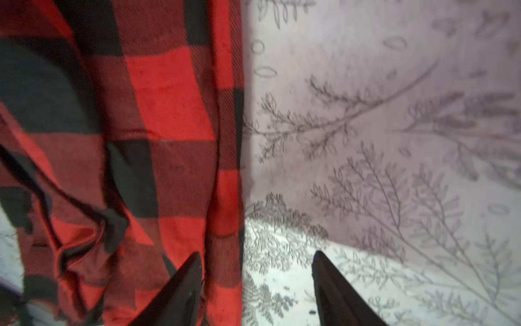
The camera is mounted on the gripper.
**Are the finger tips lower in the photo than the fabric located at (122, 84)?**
Yes.

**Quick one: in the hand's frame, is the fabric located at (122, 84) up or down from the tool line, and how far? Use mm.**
Up 78 millimeters.

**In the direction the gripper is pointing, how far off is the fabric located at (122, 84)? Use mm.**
Approximately 33 millimeters.

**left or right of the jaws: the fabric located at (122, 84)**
Left!

